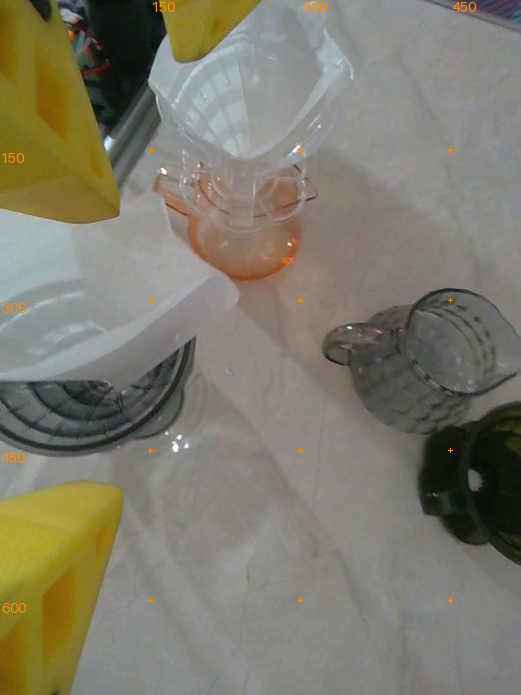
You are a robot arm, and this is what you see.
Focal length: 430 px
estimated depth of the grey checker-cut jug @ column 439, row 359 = 358mm
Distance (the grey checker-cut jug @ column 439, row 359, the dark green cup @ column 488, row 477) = 100mm
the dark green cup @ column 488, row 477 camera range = 332mm
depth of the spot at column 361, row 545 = 332mm
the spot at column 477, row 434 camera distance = 279mm
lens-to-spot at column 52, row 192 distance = 78mm
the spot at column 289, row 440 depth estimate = 352mm
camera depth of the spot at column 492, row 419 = 285mm
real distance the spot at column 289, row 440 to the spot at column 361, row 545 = 98mm
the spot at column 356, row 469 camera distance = 349mm
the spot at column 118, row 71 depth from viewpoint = 441mm
